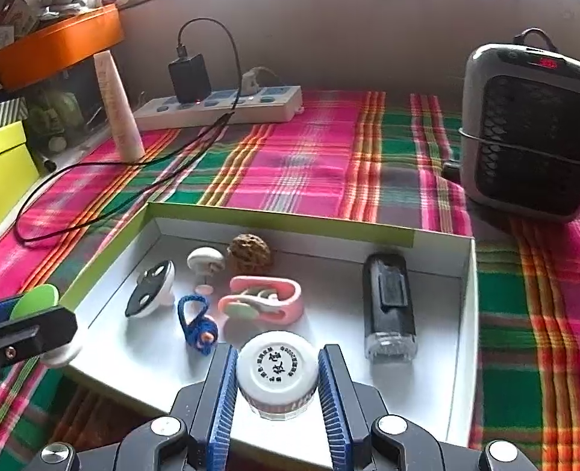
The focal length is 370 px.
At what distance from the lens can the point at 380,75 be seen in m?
0.536

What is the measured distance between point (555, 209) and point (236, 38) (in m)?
0.535

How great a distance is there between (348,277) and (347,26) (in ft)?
1.461

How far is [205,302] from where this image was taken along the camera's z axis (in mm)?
209

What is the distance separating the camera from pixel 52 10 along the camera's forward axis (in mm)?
398

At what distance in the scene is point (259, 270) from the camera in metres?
0.236

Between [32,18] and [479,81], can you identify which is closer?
[479,81]

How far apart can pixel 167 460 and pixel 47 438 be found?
0.175 meters

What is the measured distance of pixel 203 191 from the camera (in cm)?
34.6

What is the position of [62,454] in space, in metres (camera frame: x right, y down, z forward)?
(-0.049, 0.047, 0.059)

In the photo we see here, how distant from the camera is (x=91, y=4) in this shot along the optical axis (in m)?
0.455

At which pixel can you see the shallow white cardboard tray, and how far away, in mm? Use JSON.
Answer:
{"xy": [470, 340], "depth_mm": 160}

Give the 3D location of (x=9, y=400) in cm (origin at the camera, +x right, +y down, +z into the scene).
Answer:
(-19.8, 11.3, 18.7)

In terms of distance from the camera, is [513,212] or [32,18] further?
[32,18]

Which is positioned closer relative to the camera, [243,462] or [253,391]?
[253,391]

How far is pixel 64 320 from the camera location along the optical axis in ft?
0.466

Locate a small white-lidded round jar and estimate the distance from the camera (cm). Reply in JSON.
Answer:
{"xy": [277, 370], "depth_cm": 10.9}

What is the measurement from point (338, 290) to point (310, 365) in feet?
0.405

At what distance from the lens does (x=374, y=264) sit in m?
0.217
